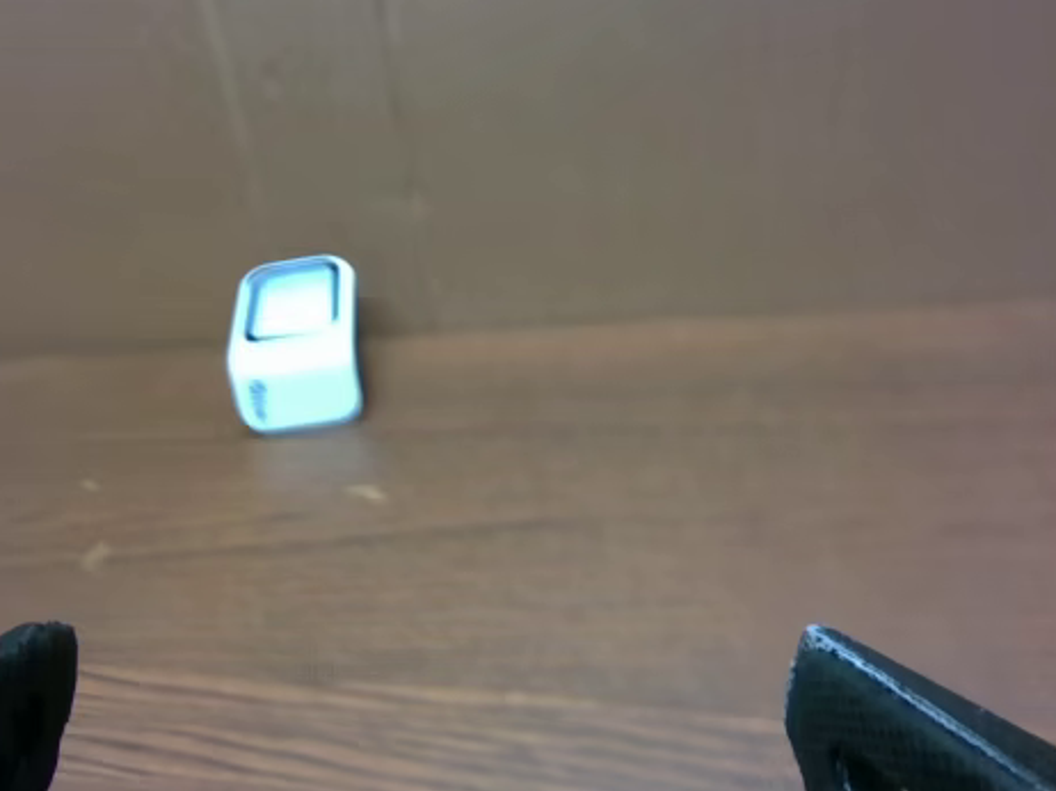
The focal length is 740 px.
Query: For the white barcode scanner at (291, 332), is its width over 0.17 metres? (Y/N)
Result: N
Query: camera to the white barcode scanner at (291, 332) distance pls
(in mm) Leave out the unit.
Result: 540
